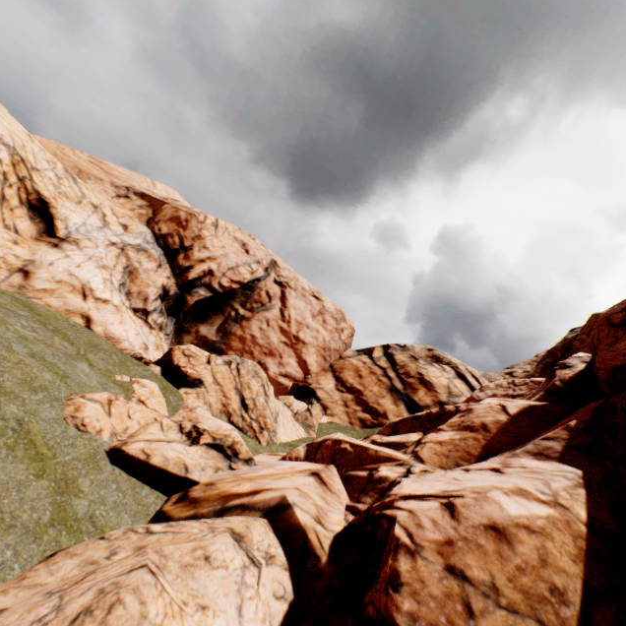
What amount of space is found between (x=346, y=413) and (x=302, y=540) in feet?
80.1

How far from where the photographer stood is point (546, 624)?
5384mm

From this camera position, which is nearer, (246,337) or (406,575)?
(406,575)

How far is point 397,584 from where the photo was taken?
5701 millimetres

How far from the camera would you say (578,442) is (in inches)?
389

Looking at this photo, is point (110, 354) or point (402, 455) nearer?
point (402, 455)

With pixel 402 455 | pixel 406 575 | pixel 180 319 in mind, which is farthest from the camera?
pixel 180 319

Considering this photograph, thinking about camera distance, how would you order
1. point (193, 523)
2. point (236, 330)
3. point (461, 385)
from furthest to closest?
1. point (461, 385)
2. point (236, 330)
3. point (193, 523)

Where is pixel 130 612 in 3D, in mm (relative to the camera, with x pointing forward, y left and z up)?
(4168, 2415, -3961)

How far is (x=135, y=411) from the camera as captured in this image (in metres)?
12.8

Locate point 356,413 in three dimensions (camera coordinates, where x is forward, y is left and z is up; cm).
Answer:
(3192, -441, -1023)

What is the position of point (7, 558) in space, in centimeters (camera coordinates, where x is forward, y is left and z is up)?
(641, 622, -500)

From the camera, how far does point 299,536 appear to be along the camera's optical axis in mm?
8163

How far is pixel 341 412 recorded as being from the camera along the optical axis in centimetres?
3179

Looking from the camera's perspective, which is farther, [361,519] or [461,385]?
[461,385]

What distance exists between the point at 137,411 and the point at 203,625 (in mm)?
9914

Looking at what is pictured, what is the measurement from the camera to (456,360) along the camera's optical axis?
42.3 meters

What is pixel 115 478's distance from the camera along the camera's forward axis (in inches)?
384

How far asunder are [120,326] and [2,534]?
1816 cm

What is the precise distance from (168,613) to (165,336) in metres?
25.9

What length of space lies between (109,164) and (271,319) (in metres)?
26.1

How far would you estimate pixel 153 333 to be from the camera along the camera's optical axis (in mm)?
26445

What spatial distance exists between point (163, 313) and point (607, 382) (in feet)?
96.6
